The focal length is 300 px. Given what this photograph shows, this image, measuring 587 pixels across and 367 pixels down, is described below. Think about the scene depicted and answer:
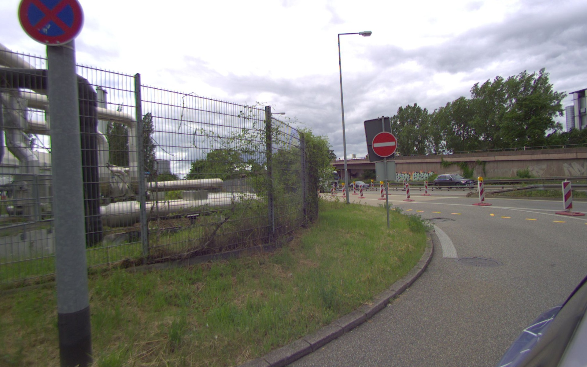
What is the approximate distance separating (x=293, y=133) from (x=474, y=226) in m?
7.19

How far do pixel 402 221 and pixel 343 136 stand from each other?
10427 millimetres

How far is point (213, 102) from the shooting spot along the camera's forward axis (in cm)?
491

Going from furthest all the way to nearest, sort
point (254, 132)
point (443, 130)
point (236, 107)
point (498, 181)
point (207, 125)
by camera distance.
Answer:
point (443, 130), point (498, 181), point (254, 132), point (236, 107), point (207, 125)

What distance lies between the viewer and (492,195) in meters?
20.1

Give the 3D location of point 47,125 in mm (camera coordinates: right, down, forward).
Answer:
(-2699, -588, 3384)

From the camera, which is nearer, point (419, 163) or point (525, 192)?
point (525, 192)

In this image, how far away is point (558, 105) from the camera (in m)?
49.7

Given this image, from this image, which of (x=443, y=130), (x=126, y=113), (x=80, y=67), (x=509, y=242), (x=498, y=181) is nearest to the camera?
(x=80, y=67)

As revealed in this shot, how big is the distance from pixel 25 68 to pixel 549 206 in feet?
60.0

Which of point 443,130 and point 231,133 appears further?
point 443,130

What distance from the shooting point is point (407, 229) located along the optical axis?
887 centimetres

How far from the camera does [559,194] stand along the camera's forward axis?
16.6 meters

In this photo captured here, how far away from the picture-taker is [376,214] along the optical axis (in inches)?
523

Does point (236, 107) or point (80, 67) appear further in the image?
point (236, 107)

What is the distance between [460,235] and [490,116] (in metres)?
67.6

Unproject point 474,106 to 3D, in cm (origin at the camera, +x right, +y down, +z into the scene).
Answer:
(4374, -1669, 7175)

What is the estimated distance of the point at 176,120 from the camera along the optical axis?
453cm

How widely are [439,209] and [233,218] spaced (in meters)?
13.6

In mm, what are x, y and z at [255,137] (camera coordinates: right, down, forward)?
(-666, -799, 5919)

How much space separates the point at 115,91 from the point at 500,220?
1268cm

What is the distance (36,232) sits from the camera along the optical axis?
697cm

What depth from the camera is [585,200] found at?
48.2ft
